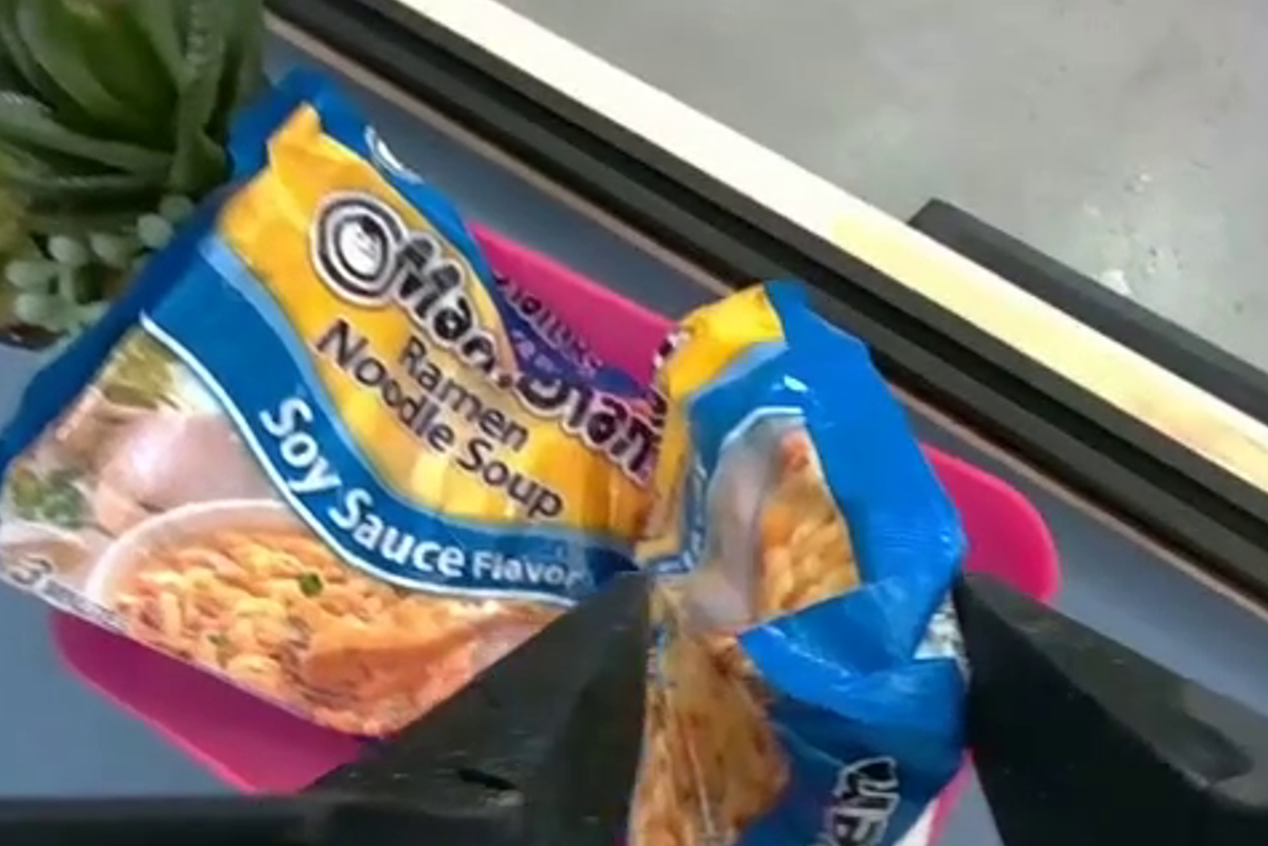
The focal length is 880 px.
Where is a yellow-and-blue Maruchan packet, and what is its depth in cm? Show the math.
Pixel: (310, 476)
Endpoints: (165, 650), (492, 277)
Size in pixels = √((492 − 165)² + (650 − 277)²) = 496 px
Real size ≈ 10.3 cm
Depth = focal length × real size / size in pixels = 880 × 10.3 / 496 = 18.3 cm
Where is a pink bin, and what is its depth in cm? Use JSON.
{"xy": [265, 751], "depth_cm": 19.1}
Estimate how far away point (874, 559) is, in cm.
9.5
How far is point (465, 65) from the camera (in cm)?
26.4
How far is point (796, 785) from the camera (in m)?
0.10
